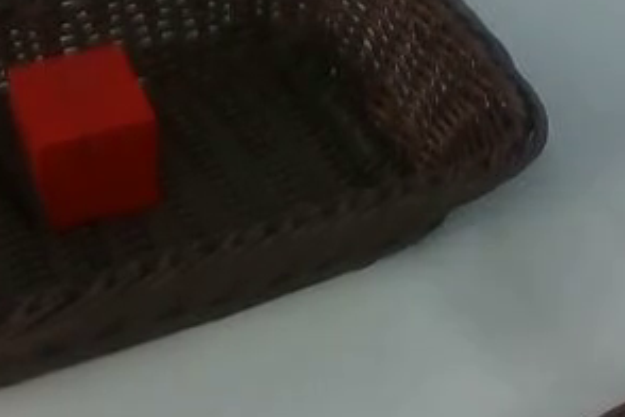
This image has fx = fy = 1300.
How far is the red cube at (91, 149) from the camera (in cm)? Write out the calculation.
Actual size ≈ 6.7 cm
Edges: (70, 56), (107, 215)
Apparent size = √((107 - 70)² + (215 - 56)²) = 163 px
Depth = focal length × actual size / apparent size = 1300 × 6.7 / 163 = 53.4 cm
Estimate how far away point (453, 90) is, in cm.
54.9
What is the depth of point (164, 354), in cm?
52.5
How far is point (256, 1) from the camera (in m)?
0.613
